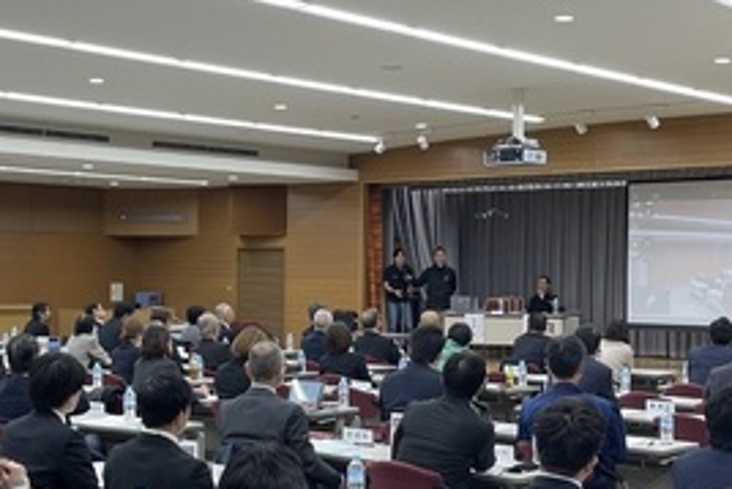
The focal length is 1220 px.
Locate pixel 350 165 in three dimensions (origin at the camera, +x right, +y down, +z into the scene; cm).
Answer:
(-25, -125, 1960)

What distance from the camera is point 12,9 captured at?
29.2 feet

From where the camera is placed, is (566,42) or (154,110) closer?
(566,42)

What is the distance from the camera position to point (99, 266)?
23.7 metres

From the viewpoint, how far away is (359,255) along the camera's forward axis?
777 inches

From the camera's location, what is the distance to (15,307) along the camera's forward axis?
70.2 feet

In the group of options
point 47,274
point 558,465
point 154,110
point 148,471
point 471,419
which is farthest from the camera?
point 47,274

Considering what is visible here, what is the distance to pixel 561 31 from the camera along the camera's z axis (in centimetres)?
974

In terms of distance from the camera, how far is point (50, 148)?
16.3 m

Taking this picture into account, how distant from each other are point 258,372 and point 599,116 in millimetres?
10039

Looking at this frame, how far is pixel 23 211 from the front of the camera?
22372mm

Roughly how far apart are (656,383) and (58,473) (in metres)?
8.78

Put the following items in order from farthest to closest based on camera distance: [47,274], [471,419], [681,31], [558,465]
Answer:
1. [47,274]
2. [681,31]
3. [471,419]
4. [558,465]

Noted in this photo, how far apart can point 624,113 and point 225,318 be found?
5458mm

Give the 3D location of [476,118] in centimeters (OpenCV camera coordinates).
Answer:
(138, -156, 1548)

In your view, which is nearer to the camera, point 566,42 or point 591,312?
point 566,42

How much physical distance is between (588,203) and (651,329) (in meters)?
2.95

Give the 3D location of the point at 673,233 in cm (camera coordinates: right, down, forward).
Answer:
(427, -14, 1718)

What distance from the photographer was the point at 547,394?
666 centimetres

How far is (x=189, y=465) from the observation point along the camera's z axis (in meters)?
4.88

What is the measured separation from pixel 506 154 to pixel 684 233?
4596mm

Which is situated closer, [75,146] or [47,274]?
[75,146]

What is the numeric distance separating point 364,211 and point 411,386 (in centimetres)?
1165
